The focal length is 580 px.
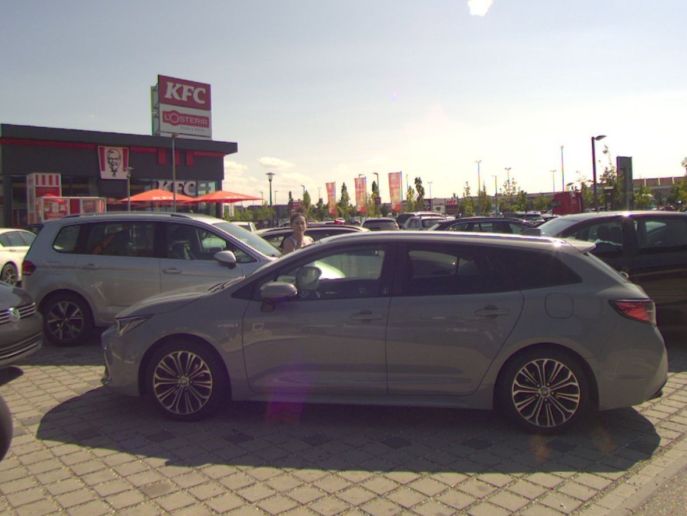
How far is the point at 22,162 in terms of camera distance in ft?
104

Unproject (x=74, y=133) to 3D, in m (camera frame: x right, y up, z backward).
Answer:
(-15.50, 6.88, -32.30)

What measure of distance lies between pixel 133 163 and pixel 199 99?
137ft

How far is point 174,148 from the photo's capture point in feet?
124

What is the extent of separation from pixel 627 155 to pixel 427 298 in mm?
50345

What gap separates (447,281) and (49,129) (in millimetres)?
31731

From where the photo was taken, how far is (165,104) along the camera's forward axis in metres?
71.3

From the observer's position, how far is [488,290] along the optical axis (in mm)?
5074

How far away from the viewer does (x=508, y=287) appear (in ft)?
14.3

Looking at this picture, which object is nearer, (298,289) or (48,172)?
(298,289)

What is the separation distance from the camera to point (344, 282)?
5.95 m

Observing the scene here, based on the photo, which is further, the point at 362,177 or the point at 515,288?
the point at 362,177

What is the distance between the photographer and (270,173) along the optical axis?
35.7 metres

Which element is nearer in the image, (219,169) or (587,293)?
(587,293)

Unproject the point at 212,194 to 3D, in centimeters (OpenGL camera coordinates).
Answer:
(-802, 373, -3488)

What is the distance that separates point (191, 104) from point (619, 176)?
2081 inches

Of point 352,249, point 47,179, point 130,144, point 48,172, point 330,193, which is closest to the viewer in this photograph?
point 352,249

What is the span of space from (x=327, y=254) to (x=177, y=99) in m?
73.9

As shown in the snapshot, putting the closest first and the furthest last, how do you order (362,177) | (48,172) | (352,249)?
(352,249) < (48,172) < (362,177)

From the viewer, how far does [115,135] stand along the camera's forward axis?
3384cm

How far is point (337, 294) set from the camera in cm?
594

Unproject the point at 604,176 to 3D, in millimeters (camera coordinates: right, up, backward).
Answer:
(19239, 5817, -43274)

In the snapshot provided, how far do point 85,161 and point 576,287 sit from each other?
35.0 m
